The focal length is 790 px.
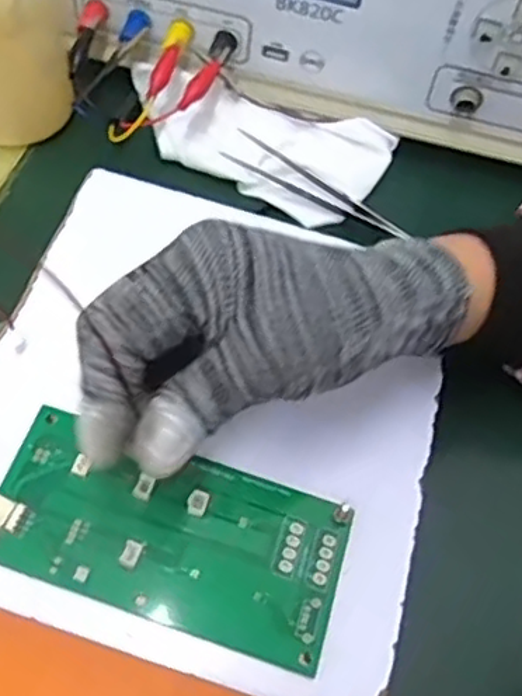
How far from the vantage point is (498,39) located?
38.0 centimetres

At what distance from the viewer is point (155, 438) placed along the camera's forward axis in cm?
26.5

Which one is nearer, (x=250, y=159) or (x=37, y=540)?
(x=37, y=540)

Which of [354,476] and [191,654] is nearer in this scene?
[191,654]

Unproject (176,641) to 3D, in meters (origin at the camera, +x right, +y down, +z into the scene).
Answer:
(-0.031, 0.106, 0.289)

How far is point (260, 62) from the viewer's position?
429mm

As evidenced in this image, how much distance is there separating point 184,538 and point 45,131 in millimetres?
238

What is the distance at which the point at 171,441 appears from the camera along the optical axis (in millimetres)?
267

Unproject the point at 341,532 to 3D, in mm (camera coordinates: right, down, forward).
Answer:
(32, 72, 315)

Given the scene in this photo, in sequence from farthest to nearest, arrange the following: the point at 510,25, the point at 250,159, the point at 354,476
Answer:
1. the point at 250,159
2. the point at 510,25
3. the point at 354,476

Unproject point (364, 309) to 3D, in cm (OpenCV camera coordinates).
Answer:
(3.6, -1.3, 27.3)

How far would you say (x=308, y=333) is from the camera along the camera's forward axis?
0.265 metres

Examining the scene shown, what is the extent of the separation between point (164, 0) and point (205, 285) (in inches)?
8.97

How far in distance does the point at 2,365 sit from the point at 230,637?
0.147 meters

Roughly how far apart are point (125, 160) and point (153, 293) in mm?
193

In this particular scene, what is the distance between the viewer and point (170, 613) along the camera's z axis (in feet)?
0.963

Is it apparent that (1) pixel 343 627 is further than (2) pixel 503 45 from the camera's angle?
No

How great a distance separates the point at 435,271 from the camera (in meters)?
0.291

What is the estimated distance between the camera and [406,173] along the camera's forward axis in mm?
434

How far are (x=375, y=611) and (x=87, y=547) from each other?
0.111 m

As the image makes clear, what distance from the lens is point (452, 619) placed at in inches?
14.00

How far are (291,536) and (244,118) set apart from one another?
0.750 ft

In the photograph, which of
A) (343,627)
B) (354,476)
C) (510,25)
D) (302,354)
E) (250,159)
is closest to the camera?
(302,354)
